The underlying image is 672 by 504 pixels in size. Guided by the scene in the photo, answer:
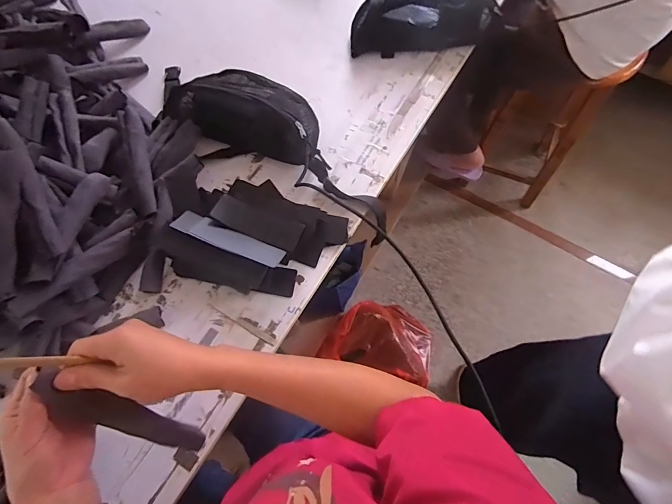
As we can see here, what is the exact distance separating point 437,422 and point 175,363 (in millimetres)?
239

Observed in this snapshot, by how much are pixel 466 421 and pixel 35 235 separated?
22.70 inches

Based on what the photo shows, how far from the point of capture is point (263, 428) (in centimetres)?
65.5

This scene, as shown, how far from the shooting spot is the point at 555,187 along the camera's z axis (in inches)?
56.22

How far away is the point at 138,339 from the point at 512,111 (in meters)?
1.22

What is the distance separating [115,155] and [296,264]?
0.35m

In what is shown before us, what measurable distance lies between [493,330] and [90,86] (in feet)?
4.20

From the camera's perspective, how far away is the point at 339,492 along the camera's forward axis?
287mm

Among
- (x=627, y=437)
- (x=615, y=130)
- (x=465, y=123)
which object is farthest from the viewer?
(x=615, y=130)

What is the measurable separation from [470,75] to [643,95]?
0.61m

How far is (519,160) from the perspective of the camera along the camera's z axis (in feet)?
4.99

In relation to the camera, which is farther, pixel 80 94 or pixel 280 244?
pixel 80 94

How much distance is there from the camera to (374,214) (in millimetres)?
673

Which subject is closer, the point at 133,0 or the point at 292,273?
the point at 292,273

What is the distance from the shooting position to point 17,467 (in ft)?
1.10

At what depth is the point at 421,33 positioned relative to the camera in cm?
73.3

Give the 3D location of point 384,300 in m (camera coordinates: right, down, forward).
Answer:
(0.174, 0.174, 1.394)

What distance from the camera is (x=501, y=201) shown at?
1.52m

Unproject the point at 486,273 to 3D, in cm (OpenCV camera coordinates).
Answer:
(53.7, 7.8, 139.5)

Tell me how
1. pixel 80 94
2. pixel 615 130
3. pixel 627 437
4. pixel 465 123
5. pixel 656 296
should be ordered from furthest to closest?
pixel 615 130 > pixel 465 123 > pixel 80 94 > pixel 627 437 > pixel 656 296

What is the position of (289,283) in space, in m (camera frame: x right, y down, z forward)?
(-0.072, 0.049, 0.610)

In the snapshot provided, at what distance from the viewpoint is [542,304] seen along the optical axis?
4.249ft

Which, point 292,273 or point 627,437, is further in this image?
point 292,273
